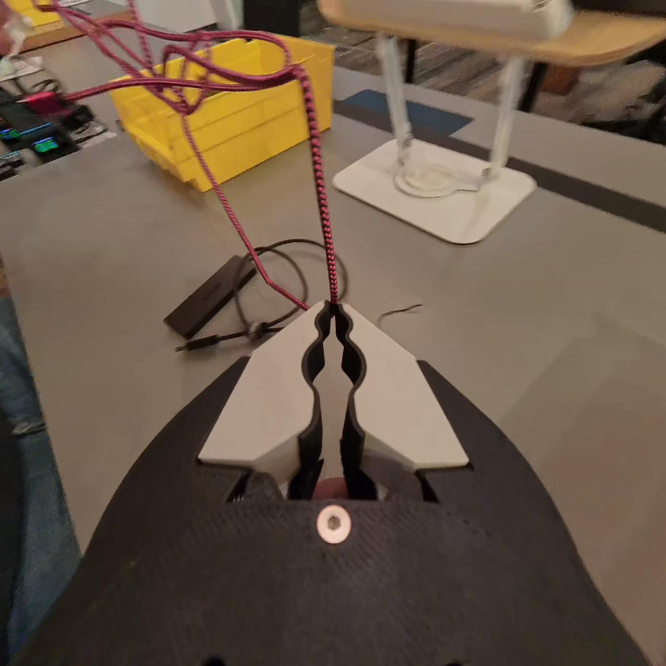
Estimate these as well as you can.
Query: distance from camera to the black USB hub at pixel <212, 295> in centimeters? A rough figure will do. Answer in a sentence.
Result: The black USB hub at pixel <212, 295> is at a depth of 29 centimetres.
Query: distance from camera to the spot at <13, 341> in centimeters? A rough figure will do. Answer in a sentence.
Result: The spot at <13, 341> is at a depth of 32 centimetres.
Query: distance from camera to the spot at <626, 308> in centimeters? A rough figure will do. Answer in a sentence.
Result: The spot at <626, 308> is at a depth of 25 centimetres.
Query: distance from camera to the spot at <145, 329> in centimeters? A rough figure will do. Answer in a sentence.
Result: The spot at <145, 329> is at a depth of 29 centimetres.
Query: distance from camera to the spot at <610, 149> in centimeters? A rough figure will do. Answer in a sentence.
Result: The spot at <610, 149> is at a depth of 38 centimetres.
